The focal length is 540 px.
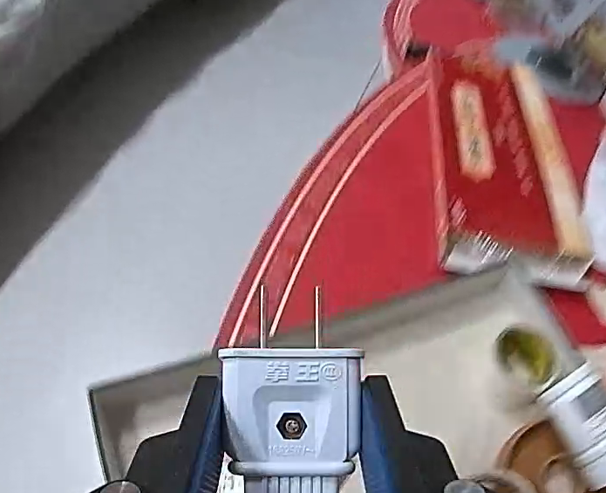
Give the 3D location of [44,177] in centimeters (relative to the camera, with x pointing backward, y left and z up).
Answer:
(-97.0, 51.2, 13.9)

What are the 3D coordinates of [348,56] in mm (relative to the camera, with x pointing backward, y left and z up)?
(-1355, -121, 503)

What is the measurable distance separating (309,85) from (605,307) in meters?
1.010

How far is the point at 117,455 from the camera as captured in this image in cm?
27.1

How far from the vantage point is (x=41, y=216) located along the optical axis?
0.912 m

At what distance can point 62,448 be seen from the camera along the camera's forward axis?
66.3 cm

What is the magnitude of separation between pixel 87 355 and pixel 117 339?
5.3cm

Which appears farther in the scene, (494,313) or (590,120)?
(590,120)

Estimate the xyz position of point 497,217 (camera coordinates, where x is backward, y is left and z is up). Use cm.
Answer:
(-38.5, -14.6, 2.2)

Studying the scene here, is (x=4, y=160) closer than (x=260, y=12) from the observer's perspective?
Yes

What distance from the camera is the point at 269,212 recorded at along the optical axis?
98.1 centimetres

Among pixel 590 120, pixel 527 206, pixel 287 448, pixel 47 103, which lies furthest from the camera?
pixel 47 103

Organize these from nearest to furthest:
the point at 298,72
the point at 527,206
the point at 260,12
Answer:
the point at 527,206, the point at 298,72, the point at 260,12

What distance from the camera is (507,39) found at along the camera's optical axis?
61.7 cm

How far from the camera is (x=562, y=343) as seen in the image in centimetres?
31.3

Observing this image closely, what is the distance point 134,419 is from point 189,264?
2.001 feet

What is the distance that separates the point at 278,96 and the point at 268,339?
0.995 meters

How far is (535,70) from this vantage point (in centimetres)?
57.6

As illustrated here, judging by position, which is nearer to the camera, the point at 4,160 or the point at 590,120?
the point at 590,120

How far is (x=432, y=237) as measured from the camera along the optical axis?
0.399 m

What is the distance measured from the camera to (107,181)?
98.5 centimetres

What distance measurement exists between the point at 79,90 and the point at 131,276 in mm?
558

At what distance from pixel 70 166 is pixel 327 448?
1.027 metres
